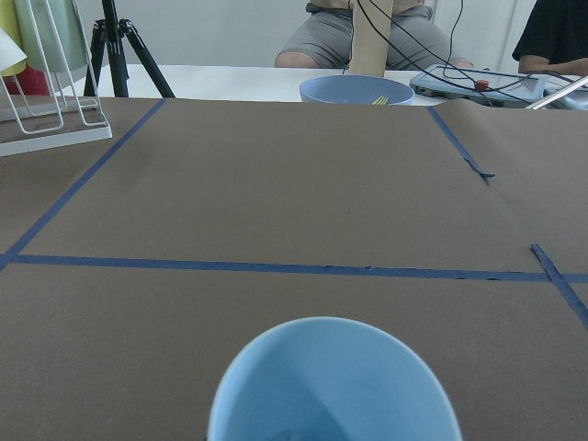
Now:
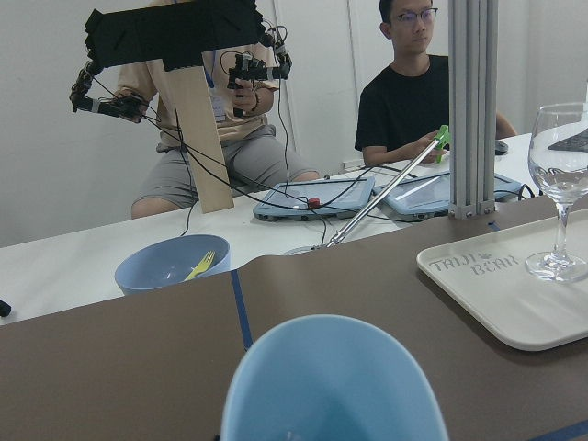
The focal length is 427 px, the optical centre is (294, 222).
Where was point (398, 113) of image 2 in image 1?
[577, 24]
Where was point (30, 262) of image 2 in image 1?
[186, 80]
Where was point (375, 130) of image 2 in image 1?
[543, 38]
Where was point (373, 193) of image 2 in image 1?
[545, 92]
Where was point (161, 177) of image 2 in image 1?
[310, 34]
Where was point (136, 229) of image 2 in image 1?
[284, 75]
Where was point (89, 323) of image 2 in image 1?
[292, 115]
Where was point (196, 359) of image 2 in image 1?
[414, 158]
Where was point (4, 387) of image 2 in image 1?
[228, 139]
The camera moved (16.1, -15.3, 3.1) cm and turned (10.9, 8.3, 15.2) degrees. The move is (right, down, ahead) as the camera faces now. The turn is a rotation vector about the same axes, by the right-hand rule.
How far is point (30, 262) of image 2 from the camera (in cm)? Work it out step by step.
Match in image 1: (186, 80)
Lens distortion: small
With the camera's turn undone = (186, 80) rotated by (-10.9, -8.3, -15.2) degrees = (99, 201)
Disparity in x = 99 - 30 = 69 px
Pixels from centre = 99 - 294 = -195 px
Depth = (focal length * move right - pixels from centre * move ahead) / disparity = (427 * 16.1 - (-195) * 3.1) / 69 = (6874.7 - (-604.5)) / 69 = 7479.2 / 69 = 108.4 cm
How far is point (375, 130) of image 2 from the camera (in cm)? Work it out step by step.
Match in image 1: (543, 38)
Lens distortion: small
With the camera's turn undone = (543, 38) rotated by (-10.9, -8.3, -15.2) degrees = (415, 92)
Disparity in x = 415 - 375 = 40 px
Pixels from centre = 415 - 294 = 121 px
Depth = (focal length * move right - pixels from centre * move ahead) / disparity = (427 * 16.1 - 121 * 3.1) / 40 = (6874.7 - 375.1) / 40 = 6499.6 / 40 = 162.5 cm
